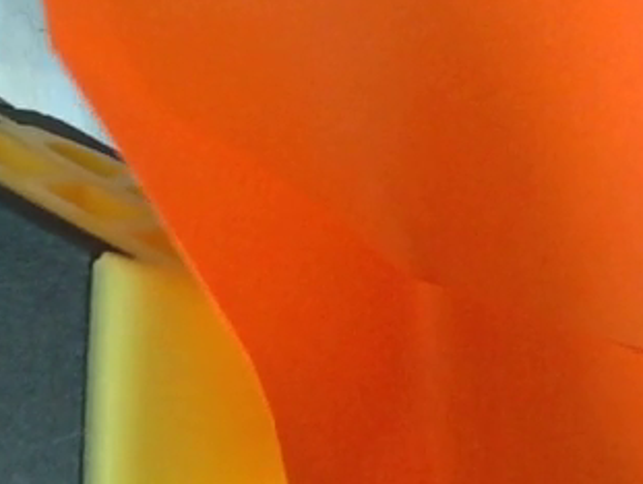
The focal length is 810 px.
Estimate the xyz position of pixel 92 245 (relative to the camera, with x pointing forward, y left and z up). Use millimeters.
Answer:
(82, 23, 0)

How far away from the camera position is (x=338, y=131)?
0.336ft

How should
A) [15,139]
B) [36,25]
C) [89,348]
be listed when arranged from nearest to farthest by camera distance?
[89,348]
[15,139]
[36,25]

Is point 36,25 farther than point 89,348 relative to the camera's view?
Yes

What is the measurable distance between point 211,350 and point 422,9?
48mm

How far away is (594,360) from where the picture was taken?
0.287ft

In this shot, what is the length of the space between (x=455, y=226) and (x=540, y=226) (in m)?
0.011

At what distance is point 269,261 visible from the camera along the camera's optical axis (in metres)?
0.091

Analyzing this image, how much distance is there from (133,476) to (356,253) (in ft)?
0.119

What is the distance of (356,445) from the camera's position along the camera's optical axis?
0.300 feet

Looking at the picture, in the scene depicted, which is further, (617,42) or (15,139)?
(15,139)

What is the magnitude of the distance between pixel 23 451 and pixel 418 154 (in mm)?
56

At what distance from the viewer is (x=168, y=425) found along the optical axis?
8.4cm

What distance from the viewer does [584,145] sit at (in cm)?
8.8

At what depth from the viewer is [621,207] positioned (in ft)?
0.282

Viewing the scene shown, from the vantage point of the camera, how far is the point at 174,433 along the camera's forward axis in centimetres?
8.4

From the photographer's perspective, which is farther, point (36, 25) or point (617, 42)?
point (36, 25)

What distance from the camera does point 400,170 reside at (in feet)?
0.331

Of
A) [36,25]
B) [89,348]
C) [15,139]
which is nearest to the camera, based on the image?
[89,348]

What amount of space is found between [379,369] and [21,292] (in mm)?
40

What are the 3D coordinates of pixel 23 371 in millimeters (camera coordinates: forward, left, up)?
(82, 30, -13)

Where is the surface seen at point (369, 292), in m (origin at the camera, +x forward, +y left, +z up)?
(0.097, -0.006, -0.006)

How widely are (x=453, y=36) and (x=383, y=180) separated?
1.9cm
